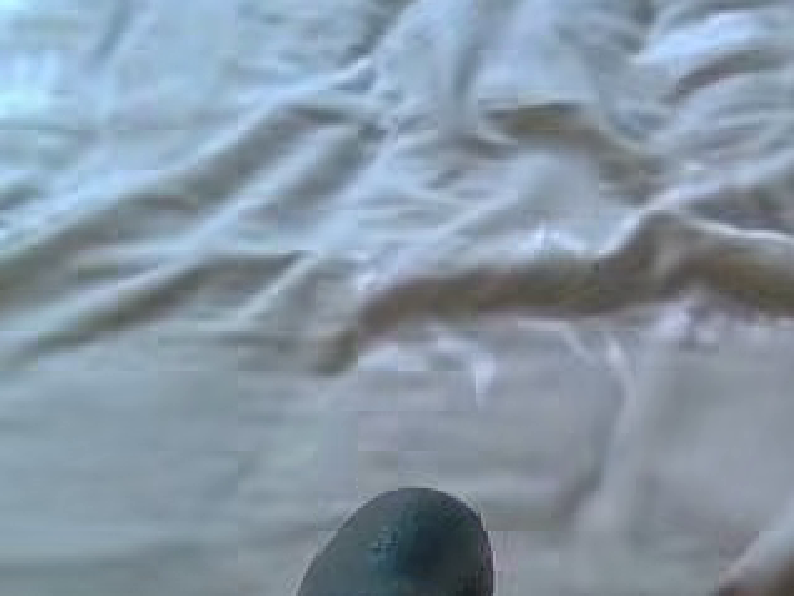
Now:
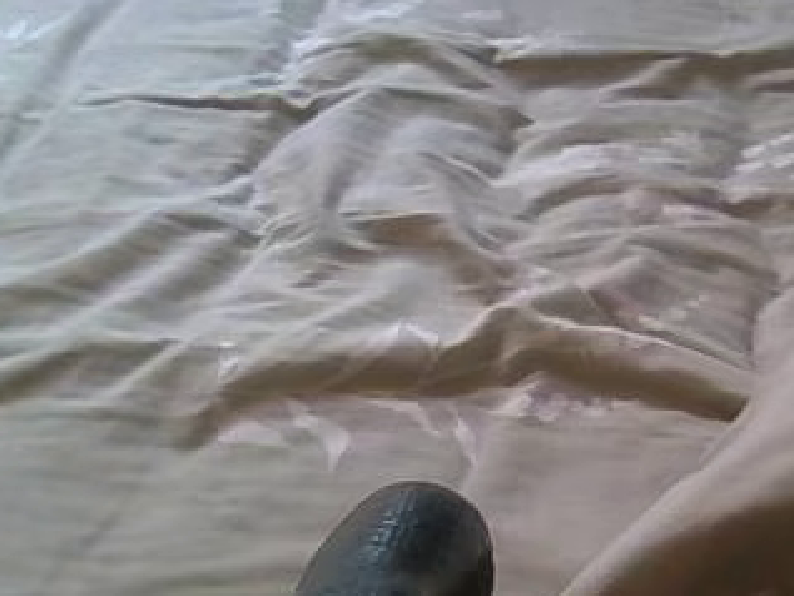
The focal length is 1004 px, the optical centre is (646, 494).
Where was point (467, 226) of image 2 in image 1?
[608, 113]
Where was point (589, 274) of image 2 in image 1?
[747, 168]
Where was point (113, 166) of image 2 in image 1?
[229, 51]
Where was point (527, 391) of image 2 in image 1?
[684, 309]
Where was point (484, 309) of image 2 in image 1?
[633, 212]
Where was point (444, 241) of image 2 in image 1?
[584, 131]
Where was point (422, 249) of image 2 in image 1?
[560, 141]
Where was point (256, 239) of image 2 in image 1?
[383, 132]
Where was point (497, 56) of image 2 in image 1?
out of view
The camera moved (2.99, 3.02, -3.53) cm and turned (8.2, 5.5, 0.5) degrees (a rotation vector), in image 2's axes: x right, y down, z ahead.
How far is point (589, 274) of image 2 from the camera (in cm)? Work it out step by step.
Same point in image 1: (747, 168)
Lens distortion: small
Without the rotation = (747, 168) rotated by (-8.2, -5.5, -0.5) degrees = (646, 322)
Parallax in x = 646 - 589 = 57 px
Pixels from centre = 646 - 646 = 0 px
Depth = (focal length × move right - pixels from centre × move ahead) / parallax = (1004 × 2.99 - 0 × (-3.53)) / 57 = (3001.96 - 0) / 57 = 3001.96 / 57 = 52.7 cm
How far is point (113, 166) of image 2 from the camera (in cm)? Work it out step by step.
Same point in image 1: (229, 51)
Lens distortion: too large to triangulate
Depth by eye ≈ 56.3 cm
